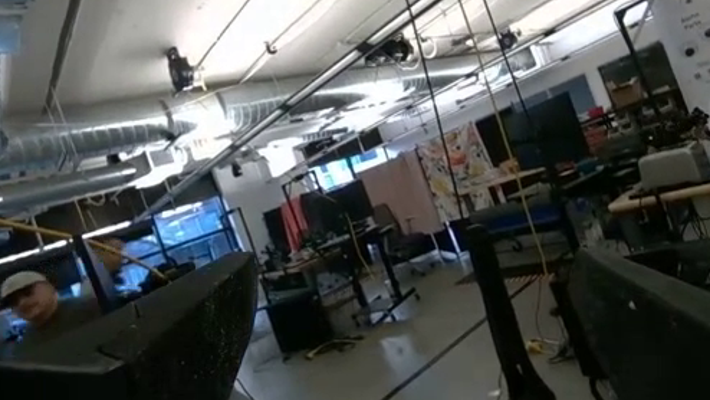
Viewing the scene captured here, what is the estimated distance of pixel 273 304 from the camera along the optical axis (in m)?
4.930

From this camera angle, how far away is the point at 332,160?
527.7 cm

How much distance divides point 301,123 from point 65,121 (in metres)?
2.283

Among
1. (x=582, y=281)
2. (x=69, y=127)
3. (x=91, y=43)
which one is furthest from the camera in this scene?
(x=69, y=127)

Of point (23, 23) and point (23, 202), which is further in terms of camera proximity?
point (23, 202)

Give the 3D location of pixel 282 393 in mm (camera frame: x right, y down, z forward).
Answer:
(-580, 1555, 3845)

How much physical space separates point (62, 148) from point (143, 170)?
817 mm

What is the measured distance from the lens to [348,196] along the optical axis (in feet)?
16.750

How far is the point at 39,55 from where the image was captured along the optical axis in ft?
11.139

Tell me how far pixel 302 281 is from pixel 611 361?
16.658 feet

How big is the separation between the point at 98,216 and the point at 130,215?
32.8cm

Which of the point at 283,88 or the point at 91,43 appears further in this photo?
the point at 283,88

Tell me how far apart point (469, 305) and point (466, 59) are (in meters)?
2.827

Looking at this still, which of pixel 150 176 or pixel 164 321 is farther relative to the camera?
pixel 150 176

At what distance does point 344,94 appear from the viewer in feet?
17.466

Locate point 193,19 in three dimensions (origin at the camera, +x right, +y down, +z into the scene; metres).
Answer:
(-1.262, -1.411, 3.632)

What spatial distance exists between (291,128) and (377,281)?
199.3 centimetres

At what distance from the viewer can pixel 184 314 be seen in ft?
0.246

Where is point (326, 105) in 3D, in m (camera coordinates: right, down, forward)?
(-0.320, -1.092, 5.384)

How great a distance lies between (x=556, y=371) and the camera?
262.2 cm

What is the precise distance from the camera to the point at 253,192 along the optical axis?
5260 mm

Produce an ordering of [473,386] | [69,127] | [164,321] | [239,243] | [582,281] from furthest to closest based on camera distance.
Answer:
[239,243]
[69,127]
[473,386]
[582,281]
[164,321]

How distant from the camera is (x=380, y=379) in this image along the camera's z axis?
3.429 m
